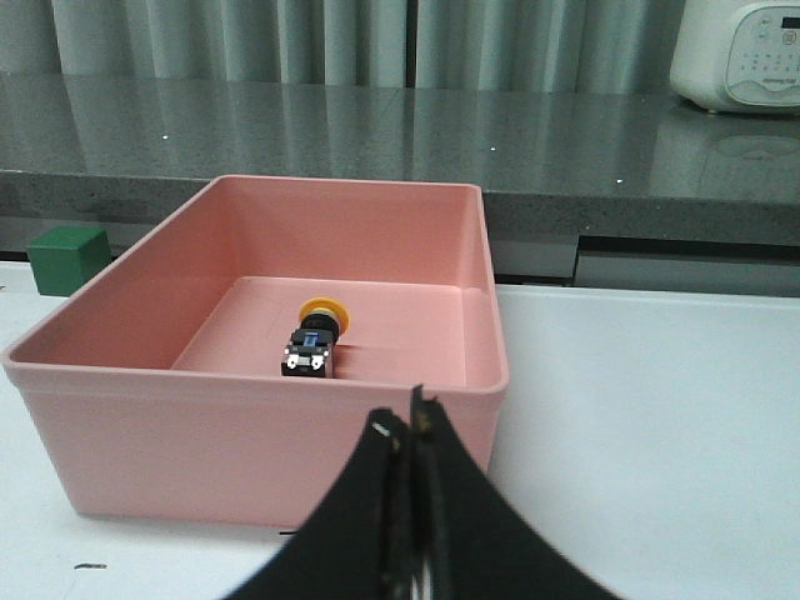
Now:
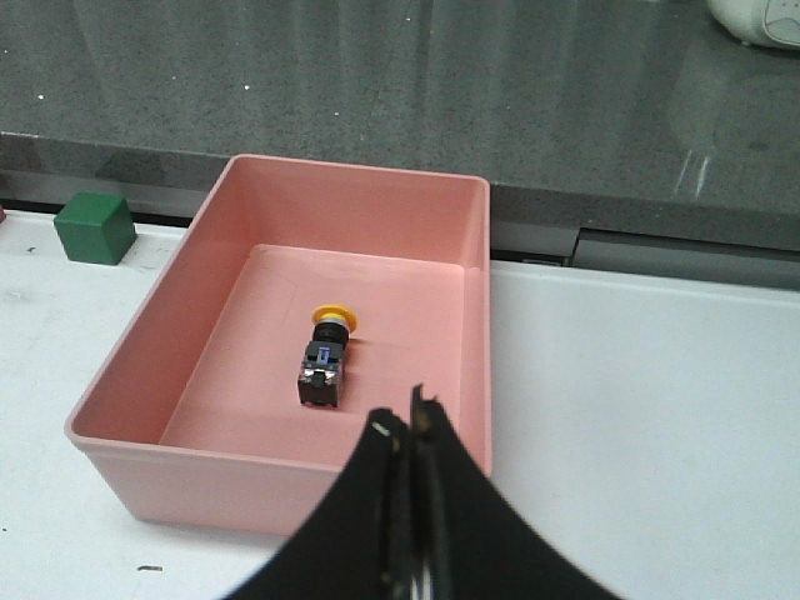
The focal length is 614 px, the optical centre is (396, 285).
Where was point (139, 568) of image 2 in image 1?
[77, 566]
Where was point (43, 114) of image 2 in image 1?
[29, 158]
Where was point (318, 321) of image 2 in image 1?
[305, 316]
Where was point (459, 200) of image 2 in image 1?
[451, 209]
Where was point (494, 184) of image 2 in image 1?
[485, 192]
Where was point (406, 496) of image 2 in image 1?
on the gripper
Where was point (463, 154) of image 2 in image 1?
[451, 176]
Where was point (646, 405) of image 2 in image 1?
[679, 393]
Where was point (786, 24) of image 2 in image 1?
[748, 86]
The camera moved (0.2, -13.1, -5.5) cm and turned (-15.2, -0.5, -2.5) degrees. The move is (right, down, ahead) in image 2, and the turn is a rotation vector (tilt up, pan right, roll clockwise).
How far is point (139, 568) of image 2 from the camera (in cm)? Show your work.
Match in image 1: (77, 566)
Lens distortion: small
Corrected for the turn = (77, 566) rotated by (15.2, 0.5, 2.5) degrees = (100, 373)
Shift in y = 373 - 568 = -195 px
Pixels from centre = 373 - 285 = 88 px
Depth = (focal length * move down - pixels from centre * move ahead) / shift = (614 * (-13.1) - 88 * (-5.5)) / (-195) = (-8043.4 - (-484)) / (-195) = -7559.4 / (-195) = 38.8 cm
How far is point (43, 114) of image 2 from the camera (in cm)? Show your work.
Match in image 1: (29, 158)
Lens distortion: small
Corrected for the turn = (29, 158) rotated by (15.2, 0.5, 2.5) degrees = (10, -43)
Shift in y = -43 - 114 = -157 px
Pixels from centre = -43 - 285 = -328 px
Depth = (focal length * move down - pixels from centre * move ahead) / shift = (614 * (-13.1) - (-328) * (-5.5)) / (-157) = (-8043.4 - 1804) / (-157) = -9847.4 / (-157) = 62.7 cm
